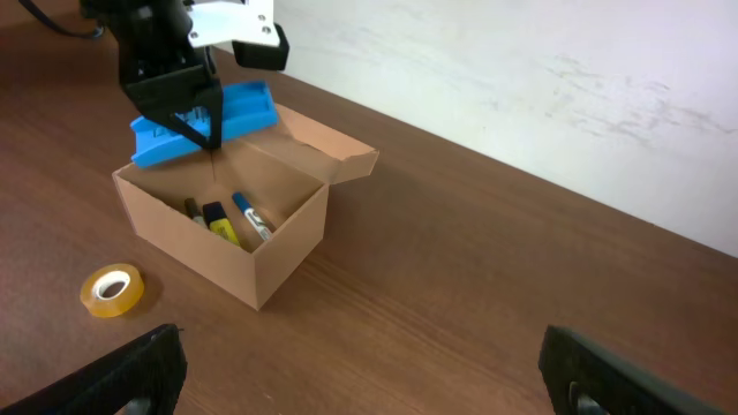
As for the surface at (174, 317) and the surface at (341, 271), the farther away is the surface at (341, 271).
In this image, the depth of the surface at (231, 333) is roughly 39.9 cm.
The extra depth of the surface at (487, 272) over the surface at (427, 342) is 8.8 cm.
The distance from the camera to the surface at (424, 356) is 41.4 cm.
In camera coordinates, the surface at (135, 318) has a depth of 39.4 cm.
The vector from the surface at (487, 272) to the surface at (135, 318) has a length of 43.0 cm.
